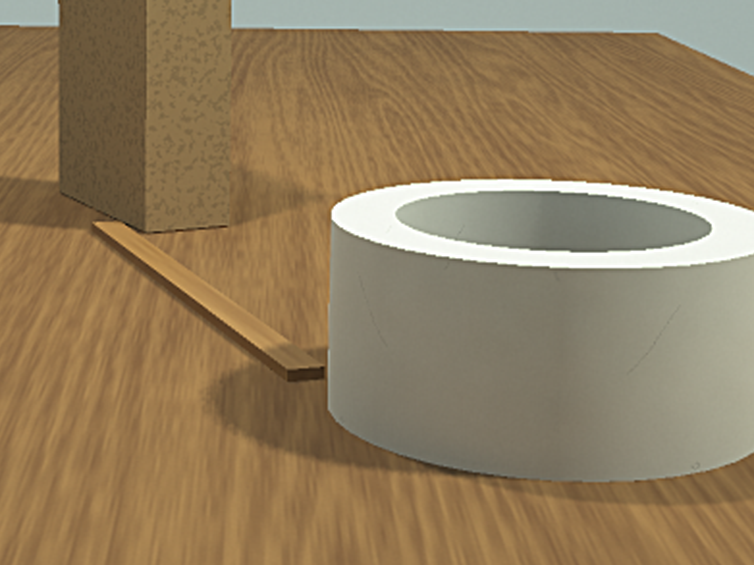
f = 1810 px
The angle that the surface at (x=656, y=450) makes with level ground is 90°.
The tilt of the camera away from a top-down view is 77°.
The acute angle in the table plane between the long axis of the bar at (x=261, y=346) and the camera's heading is 24°.
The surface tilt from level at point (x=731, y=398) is 90°.
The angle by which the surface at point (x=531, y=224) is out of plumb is 0°.
